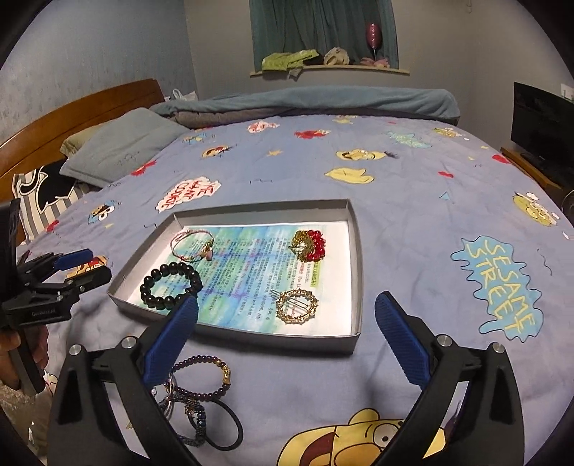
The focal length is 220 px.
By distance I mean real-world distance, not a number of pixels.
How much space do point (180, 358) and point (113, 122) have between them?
4.202 ft

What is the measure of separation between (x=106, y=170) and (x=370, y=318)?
3.267ft

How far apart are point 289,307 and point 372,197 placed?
0.239 m

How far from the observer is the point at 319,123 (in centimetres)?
85.5

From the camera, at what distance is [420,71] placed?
56.06 inches

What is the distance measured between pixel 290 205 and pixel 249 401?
0.802 ft

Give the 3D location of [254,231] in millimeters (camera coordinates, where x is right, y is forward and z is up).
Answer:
(-43, 318, 5)

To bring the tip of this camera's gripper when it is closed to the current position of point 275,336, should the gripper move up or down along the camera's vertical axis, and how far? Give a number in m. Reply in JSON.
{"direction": "down", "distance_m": 0.038}

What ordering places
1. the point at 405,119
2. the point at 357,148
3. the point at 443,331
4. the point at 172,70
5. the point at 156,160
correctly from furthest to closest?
the point at 172,70 > the point at 405,119 > the point at 156,160 > the point at 357,148 > the point at 443,331

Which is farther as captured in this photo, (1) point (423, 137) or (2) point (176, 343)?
(1) point (423, 137)

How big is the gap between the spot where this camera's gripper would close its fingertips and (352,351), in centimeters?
8.3

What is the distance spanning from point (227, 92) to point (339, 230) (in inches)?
95.69

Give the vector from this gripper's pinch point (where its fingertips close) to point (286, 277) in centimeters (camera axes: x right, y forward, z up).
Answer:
(0.2, 11.2, -1.0)

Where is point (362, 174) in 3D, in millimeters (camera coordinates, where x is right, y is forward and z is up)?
(162, 421, 126)

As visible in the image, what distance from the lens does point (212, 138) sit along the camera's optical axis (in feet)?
2.861

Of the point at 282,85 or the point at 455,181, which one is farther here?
the point at 282,85

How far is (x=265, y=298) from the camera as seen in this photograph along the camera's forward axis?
0.732 ft

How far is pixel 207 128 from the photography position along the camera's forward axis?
109.4cm

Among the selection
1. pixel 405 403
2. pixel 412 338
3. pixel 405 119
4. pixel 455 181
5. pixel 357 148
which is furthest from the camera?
pixel 405 119

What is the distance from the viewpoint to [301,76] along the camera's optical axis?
70.67 inches

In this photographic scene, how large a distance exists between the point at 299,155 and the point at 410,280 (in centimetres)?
44.8

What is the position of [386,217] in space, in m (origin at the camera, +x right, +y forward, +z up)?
(0.150, 0.296, 0.026)

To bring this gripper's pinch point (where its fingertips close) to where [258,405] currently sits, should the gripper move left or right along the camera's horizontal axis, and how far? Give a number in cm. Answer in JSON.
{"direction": "left", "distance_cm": 2.1}

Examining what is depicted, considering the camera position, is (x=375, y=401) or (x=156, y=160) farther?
(x=156, y=160)

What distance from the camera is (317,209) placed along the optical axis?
0.300 meters

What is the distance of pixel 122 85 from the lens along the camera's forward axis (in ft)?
3.294

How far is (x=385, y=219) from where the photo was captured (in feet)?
0.961
